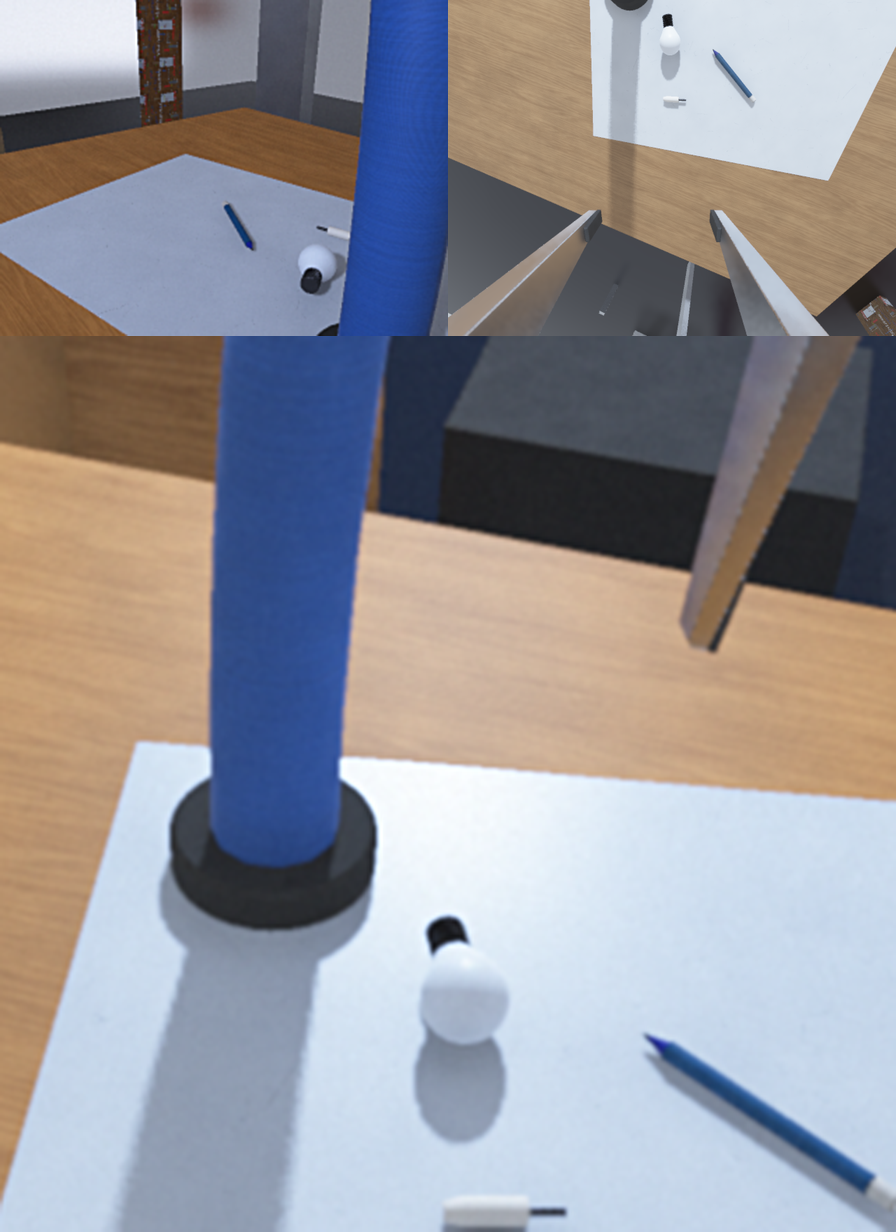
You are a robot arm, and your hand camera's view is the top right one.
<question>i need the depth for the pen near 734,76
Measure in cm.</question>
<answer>It's roughly 32.6 centimetres from the lens.</answer>
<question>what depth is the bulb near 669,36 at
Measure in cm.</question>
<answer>30.2 centimetres.</answer>
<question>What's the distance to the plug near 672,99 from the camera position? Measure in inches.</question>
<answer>The depth is 14.1 inches.</answer>
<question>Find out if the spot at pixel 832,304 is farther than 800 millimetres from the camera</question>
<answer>Yes</answer>
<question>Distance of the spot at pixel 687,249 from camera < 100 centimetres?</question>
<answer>Yes</answer>
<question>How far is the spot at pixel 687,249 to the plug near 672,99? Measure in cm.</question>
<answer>Close to 36.9 centimetres.</answer>
